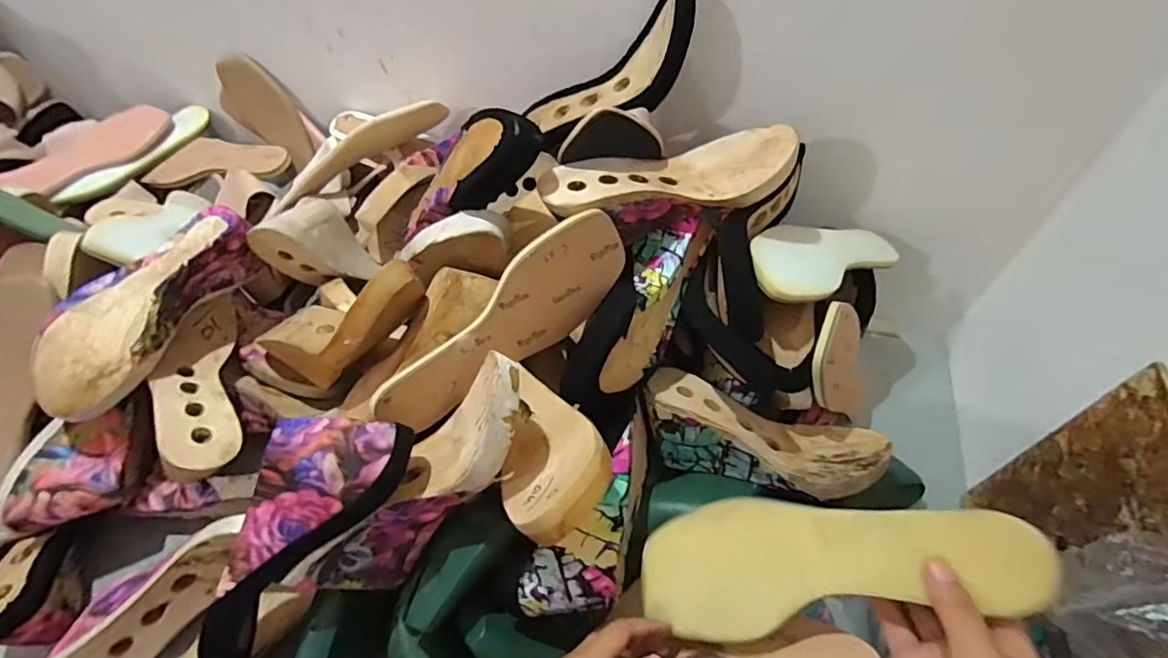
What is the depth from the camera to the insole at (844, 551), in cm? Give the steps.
Edges: (640, 570), (1061, 570)
True size across the view ≈ 26.4 cm
Apparent size = 1061 − 640 = 421 px
Focal length ≈ 580 px
Distance = focal length × true size ÷ apparent size = 580 × 26.4 ÷ 421 = 36.4 cm
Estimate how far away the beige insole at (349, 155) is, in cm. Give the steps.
Edges: (266, 214), (450, 112)
True size across the view ≈ 24.7 cm
Apparent size = √((450 − 266)² + (214 − 112)²) = 210 px
Distance = focal length × true size ÷ apparent size = 580 × 24.7 ÷ 210 = 68.2 cm
